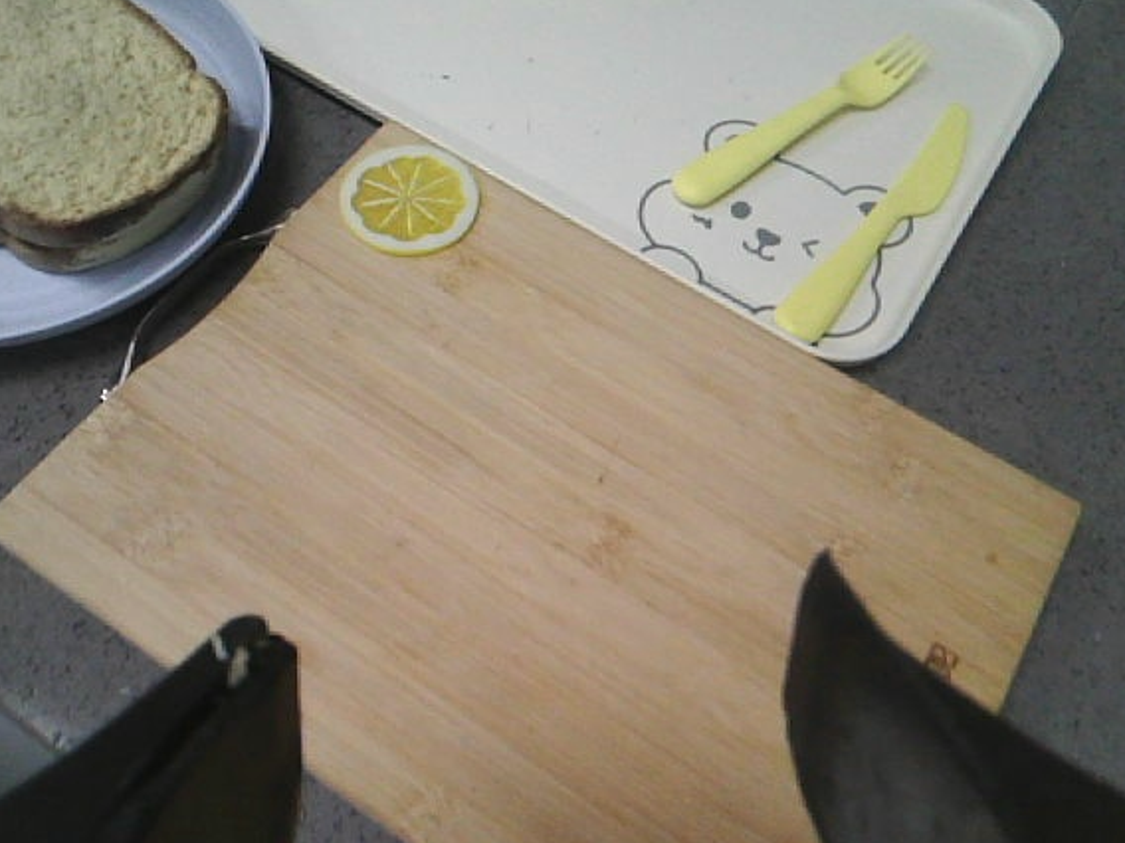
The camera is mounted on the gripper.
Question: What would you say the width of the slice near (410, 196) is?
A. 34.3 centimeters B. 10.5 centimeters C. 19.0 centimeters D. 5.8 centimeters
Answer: D

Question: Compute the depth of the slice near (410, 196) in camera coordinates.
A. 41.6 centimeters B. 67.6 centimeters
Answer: A

